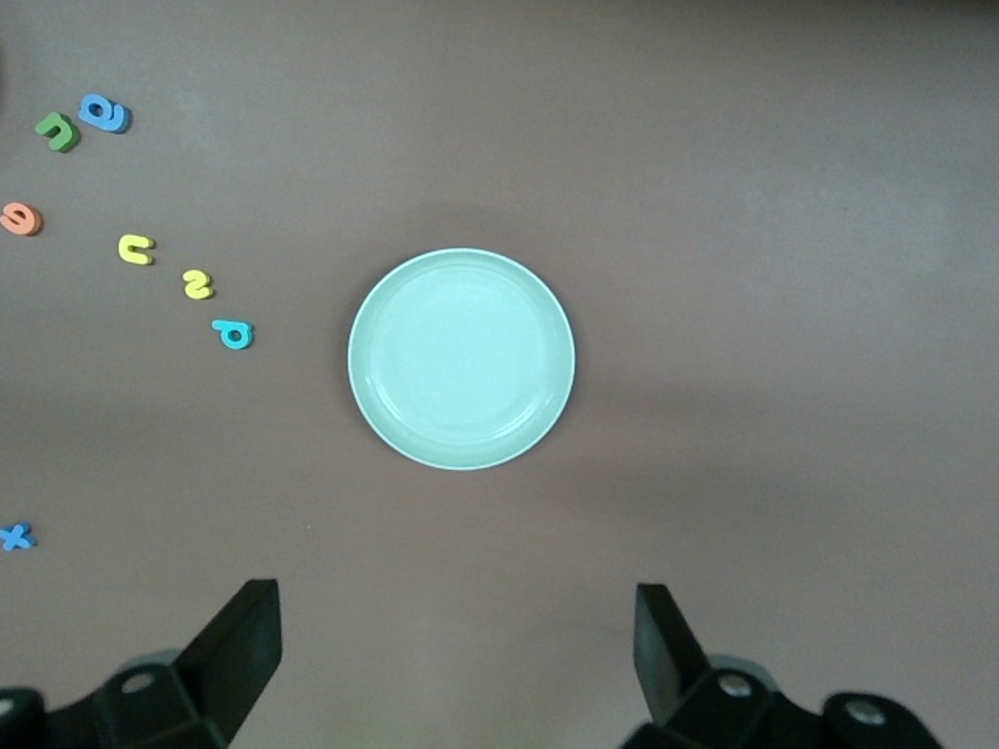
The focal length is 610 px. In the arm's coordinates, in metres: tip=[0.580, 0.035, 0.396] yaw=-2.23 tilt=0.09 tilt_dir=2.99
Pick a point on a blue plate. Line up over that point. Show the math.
Blue plate: at (462, 351)
Where the gripper would land: (467, 357)
Offset right in the picture ≈ -0.004 m
Offset up in the picture ≈ 0.006 m
Picture right, in the arm's axes = (cos(yaw), sin(yaw)) = (cos(-2.23), sin(-2.23)) = (-0.612, -0.790)
Picture up, in the arm's axes = (-sin(yaw), cos(yaw)) = (0.790, -0.612)
Move = offset right × picture right + offset up × picture up = -0.004 × (-0.612, -0.790) + 0.006 × (0.790, -0.612) = (0.007, -0.001) m
Goal = tip + move = (0.580, 0.035) + (0.007, -0.001) = (0.587, 0.034) m
Length of the move = √(0.007² + (-0.001)²) = 0.007 m
Lined up before moving (within 0.02 m)? 0.007 < 0.02, so yes
